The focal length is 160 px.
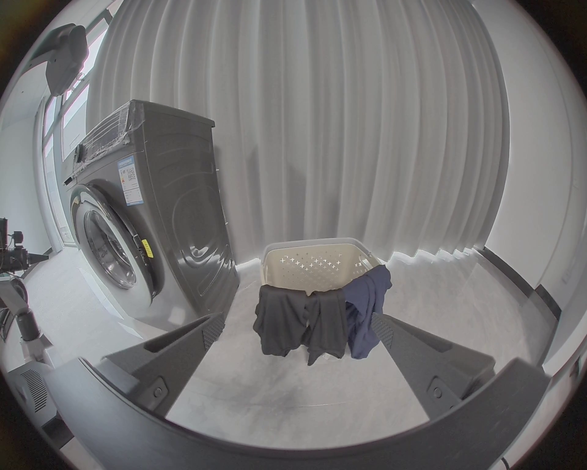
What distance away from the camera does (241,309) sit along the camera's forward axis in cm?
73.2

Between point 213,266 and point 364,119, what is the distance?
995 millimetres

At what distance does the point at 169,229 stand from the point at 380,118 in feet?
3.24

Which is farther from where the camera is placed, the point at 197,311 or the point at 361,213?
the point at 361,213

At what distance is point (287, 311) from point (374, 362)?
0.45 metres

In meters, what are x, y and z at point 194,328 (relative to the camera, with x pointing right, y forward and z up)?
(-0.055, 0.072, -0.052)

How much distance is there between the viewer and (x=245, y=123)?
2.251 ft

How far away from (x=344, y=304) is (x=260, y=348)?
411mm

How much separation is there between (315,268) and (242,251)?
516 mm

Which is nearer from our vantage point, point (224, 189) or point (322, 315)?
point (322, 315)

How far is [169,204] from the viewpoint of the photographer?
0.35m

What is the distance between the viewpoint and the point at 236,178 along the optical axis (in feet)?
2.63

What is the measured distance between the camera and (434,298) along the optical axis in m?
0.70

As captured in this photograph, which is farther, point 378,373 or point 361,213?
point 361,213

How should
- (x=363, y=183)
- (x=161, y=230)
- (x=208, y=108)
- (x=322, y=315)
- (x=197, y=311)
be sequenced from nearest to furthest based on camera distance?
1. (x=161, y=230)
2. (x=322, y=315)
3. (x=197, y=311)
4. (x=208, y=108)
5. (x=363, y=183)

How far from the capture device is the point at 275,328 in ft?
1.30

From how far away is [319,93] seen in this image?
58.8 centimetres

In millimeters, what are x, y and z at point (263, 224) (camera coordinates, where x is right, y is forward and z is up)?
(-171, 876, 58)

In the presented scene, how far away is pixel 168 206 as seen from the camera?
0.35m

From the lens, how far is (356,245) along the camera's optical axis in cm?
61.8

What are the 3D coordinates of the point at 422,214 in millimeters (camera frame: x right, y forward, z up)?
(849, 881, 132)

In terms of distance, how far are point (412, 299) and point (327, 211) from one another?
2.281 ft

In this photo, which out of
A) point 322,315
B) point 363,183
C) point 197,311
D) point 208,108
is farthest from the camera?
point 363,183
